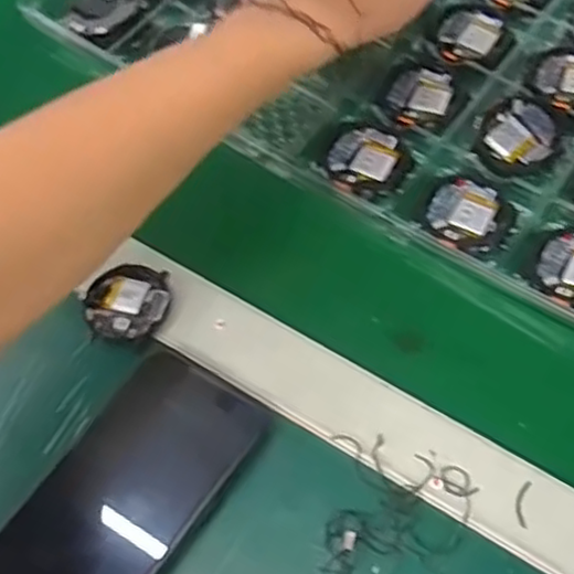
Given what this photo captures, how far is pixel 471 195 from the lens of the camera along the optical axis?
15.88 inches

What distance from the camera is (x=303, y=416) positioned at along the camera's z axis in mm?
360

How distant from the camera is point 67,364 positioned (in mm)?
396

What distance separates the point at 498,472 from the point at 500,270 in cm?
11.0

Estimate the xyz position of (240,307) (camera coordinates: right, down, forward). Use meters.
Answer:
(-0.022, 0.012, 0.390)

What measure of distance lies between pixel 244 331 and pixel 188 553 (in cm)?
11.2

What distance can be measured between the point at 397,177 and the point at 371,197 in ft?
0.06

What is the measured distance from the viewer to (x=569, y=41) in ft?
1.45

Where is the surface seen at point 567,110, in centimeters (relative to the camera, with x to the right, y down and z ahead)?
(16.8, -10.4, 41.6)

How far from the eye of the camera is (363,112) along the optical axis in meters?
0.45

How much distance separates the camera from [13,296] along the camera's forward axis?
318mm

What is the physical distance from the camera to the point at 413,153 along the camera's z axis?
1.386 feet

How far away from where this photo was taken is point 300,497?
0.34 metres

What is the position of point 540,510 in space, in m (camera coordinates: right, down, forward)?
(0.118, 0.104, 0.318)

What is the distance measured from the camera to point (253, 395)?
37.0cm
